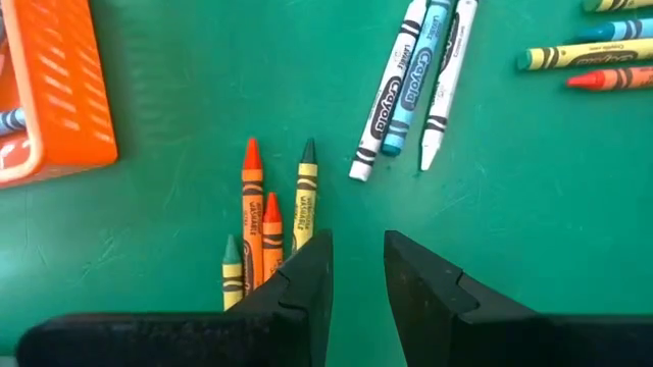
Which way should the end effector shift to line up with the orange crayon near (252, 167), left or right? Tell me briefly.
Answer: Left, that's it.
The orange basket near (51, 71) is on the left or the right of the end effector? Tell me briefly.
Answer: From what I can see, left.
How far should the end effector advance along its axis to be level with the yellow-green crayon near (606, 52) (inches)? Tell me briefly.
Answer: 2.3 inches forward.
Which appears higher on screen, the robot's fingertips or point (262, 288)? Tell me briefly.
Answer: The robot's fingertips are higher in the picture.
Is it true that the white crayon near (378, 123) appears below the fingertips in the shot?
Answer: No.
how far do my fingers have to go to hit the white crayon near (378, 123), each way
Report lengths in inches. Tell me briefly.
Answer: 0.4 inches right, 1.3 inches up and 1.9 inches forward, gripper frame.
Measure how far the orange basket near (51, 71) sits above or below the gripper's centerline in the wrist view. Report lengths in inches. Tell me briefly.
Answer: Should be 2.1 inches up.
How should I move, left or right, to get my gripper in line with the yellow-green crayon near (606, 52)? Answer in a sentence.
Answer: I'm going with right.
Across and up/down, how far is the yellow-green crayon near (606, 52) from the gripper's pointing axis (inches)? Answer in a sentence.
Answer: The alignment correction needed for the yellow-green crayon near (606, 52) in the gripper's frame is 4.3 inches right and 2.4 inches up.
